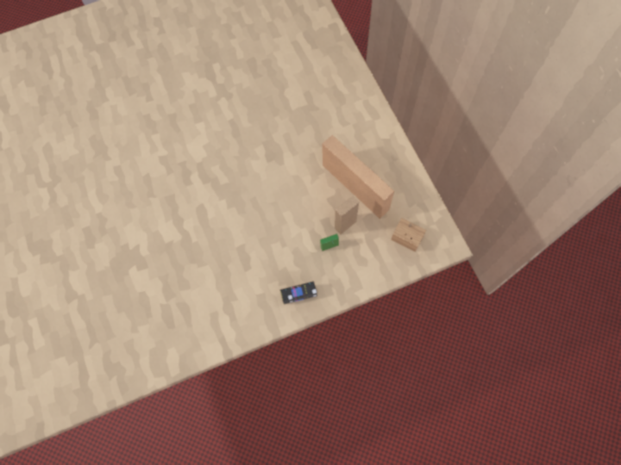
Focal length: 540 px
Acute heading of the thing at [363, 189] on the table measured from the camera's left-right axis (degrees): 47 degrees
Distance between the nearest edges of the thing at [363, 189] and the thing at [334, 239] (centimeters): 10.7 centimeters
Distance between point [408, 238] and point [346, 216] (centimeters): 14.8 centimeters
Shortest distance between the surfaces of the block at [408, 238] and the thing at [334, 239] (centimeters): 11.7 centimeters
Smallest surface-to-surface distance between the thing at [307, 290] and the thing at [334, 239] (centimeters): 7.8 centimeters
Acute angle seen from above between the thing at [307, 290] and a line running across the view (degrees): 14 degrees
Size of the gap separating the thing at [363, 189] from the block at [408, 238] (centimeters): 3.9 centimeters
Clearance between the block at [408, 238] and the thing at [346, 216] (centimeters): 8.7 centimeters
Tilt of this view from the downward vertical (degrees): 20 degrees
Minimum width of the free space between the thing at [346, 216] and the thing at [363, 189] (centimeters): 4.2 centimeters
